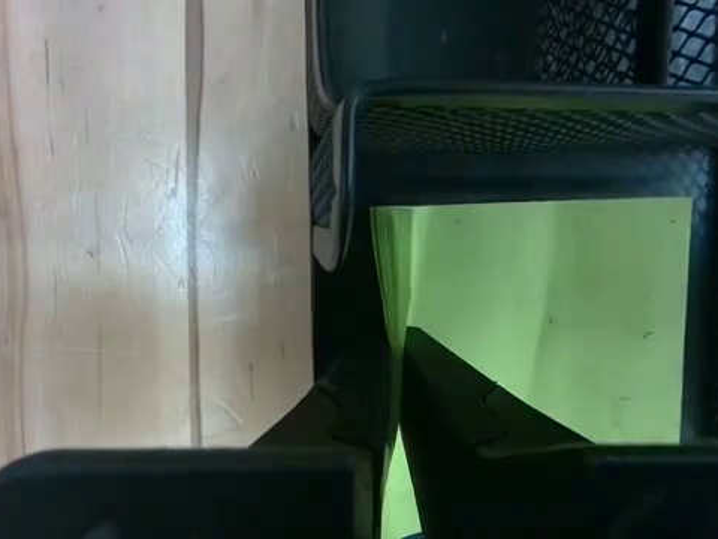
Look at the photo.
Query: Range to the spot at [509, 163]?
(A) 17.2 cm
(B) 6.9 cm
(C) 10.9 cm
(D) 27.1 cm
Result: C
Query: Estimate how far the spot at [296, 458] lies from the spot at [540, 357] in the physical scene.
(A) 5.1 cm
(B) 9.6 cm
Result: B
Query: What distance separates the spot at [99, 406] from the camera?
(A) 10.3 cm
(B) 18.0 cm
Result: A
Query: Not the pixel distance, the real one: how far is the spot at [57, 30] from the spot at [637, 255]?
(A) 49.1 cm
(B) 13.7 cm
(C) 25.9 cm
Result: B
Query: Which is nearer to us in this shot, the spot at [637, 255] or the spot at [83, 24]?
(A) the spot at [637, 255]
(B) the spot at [83, 24]
Result: B
Query: ok so the spot at [296, 458] and the spot at [540, 357], which one is further away from the camera in this shot
(A) the spot at [540, 357]
(B) the spot at [296, 458]
Result: A
Query: How far would I have to move to get from the spot at [99, 406] to the spot at [83, 24] in a straight line?
(A) 3.9 cm
(B) 7.9 cm
(C) 1.0 cm
(D) 2.0 cm
Result: B
Query: distance from camera to the spot at [57, 30]?
(A) 17.4 cm
(B) 32.0 cm
(C) 9.5 cm
(D) 58.8 cm
Result: C
